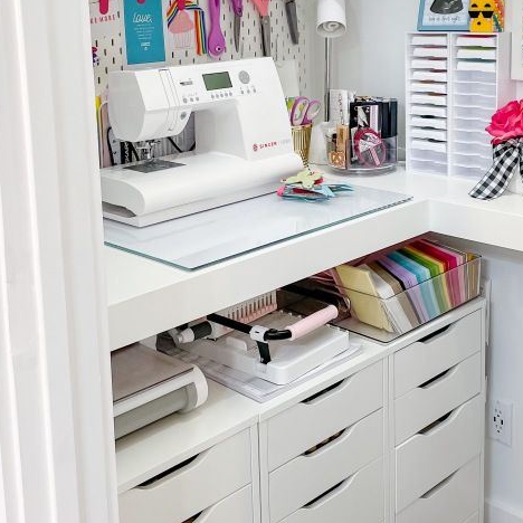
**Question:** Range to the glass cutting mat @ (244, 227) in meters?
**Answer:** 2.39

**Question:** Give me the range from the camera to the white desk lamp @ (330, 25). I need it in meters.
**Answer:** 2.97

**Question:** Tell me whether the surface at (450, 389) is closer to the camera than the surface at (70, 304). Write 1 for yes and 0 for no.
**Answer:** 0

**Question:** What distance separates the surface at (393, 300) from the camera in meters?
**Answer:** 2.52

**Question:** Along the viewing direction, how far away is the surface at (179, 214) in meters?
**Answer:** 2.46

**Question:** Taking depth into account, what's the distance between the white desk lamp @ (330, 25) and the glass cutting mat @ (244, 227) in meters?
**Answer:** 0.74

